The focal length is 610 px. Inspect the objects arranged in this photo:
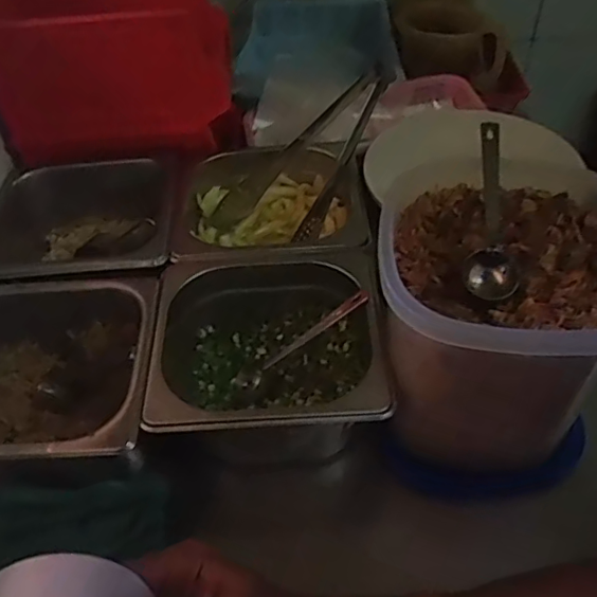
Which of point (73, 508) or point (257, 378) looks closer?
point (73, 508)

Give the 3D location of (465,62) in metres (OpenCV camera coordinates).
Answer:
(0.227, -0.321, 0.829)

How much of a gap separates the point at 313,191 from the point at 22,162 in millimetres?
299

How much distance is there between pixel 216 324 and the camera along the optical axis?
0.53 meters

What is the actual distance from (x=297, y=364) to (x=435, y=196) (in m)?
0.18

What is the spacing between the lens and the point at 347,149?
0.67m

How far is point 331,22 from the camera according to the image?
874 mm

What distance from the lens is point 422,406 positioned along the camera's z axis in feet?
1.51

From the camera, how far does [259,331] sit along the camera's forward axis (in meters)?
0.54

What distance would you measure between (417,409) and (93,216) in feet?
1.32

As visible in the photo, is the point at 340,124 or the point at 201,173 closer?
the point at 201,173

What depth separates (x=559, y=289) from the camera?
1.249 ft

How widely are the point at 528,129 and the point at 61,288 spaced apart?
45.9 centimetres

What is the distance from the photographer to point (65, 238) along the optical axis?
633 millimetres

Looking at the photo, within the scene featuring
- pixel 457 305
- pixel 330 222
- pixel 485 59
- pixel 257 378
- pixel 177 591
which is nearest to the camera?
pixel 177 591

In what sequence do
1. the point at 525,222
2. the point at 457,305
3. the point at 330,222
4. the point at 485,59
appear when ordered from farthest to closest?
the point at 485,59
the point at 330,222
the point at 525,222
the point at 457,305

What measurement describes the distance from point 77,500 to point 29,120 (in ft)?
1.19

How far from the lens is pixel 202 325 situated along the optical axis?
530 mm

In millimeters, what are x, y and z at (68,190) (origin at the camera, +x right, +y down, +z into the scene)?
(-237, -112, 627)

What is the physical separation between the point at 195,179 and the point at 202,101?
7.9 centimetres

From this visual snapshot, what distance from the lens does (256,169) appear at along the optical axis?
619 mm

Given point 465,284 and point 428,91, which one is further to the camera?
point 428,91

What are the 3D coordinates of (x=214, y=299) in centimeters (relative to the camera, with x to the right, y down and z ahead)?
(-7.2, 0.0, 52.0)
